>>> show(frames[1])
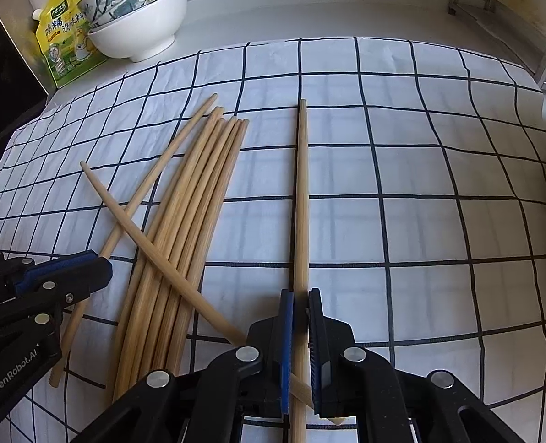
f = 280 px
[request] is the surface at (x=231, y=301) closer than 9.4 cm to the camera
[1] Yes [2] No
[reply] [2] No
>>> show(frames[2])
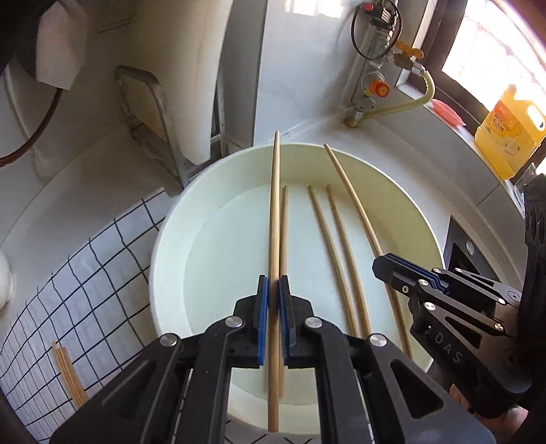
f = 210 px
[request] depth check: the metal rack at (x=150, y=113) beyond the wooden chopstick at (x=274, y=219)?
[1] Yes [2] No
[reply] [1] Yes
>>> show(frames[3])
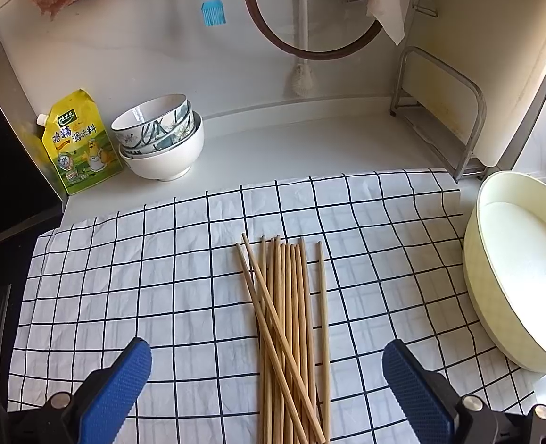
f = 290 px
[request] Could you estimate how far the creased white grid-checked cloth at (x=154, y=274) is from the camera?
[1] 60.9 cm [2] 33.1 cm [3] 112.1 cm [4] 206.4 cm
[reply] [2] 33.1 cm
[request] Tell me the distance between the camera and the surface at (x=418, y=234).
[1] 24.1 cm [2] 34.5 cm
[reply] [2] 34.5 cm
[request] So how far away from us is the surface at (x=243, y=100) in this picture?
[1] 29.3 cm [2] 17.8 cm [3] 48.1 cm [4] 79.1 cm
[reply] [3] 48.1 cm
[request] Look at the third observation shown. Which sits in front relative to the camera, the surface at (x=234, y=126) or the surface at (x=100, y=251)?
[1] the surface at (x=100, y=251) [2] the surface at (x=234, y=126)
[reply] [1] the surface at (x=100, y=251)
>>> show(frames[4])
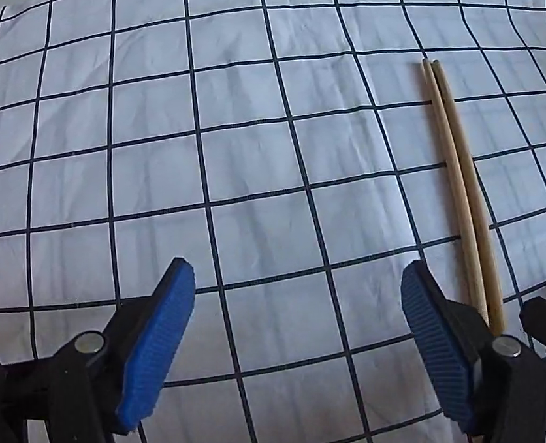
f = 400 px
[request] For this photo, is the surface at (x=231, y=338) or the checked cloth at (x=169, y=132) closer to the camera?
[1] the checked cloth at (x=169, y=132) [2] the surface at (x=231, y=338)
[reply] [2] the surface at (x=231, y=338)
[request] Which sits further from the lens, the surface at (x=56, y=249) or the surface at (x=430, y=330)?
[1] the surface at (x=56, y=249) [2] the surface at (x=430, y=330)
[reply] [1] the surface at (x=56, y=249)
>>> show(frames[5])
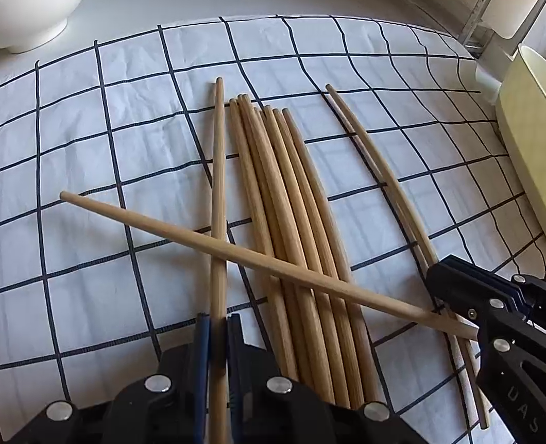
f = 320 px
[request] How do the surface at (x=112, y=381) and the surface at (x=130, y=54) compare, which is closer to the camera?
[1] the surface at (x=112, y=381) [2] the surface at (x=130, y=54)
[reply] [1] the surface at (x=112, y=381)
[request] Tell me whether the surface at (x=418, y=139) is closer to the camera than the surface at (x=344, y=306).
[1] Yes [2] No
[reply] [2] No
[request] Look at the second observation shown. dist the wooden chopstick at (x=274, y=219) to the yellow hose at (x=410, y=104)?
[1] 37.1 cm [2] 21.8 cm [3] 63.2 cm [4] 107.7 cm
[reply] [1] 37.1 cm
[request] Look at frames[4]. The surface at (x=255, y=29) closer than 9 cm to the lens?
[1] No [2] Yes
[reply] [1] No
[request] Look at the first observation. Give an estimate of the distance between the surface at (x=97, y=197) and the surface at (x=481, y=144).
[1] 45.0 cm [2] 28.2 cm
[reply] [2] 28.2 cm
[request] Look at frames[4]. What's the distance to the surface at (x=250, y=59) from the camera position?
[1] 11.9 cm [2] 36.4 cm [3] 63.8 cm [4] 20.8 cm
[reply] [4] 20.8 cm
